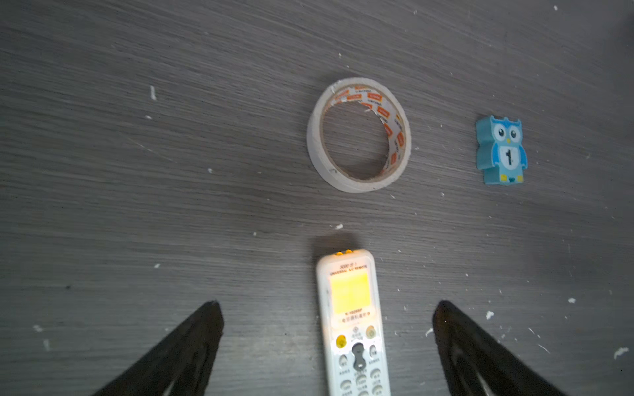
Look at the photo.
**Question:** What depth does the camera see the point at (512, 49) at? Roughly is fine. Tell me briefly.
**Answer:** 29 cm from the camera.

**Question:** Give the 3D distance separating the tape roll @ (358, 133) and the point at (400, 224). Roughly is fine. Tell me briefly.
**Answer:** About 9 cm, straight-line.

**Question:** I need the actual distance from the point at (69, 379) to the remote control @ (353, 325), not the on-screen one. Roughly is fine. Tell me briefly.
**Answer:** ~19 cm

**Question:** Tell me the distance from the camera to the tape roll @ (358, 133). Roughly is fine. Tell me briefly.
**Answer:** That's 21 cm.

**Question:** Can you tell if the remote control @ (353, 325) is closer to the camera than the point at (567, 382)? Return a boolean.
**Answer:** true

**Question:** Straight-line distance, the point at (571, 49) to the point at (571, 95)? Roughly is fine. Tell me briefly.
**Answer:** 7 cm

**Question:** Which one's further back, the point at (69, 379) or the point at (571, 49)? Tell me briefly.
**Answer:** The point at (571, 49) lies farther out.

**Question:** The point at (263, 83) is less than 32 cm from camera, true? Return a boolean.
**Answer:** true

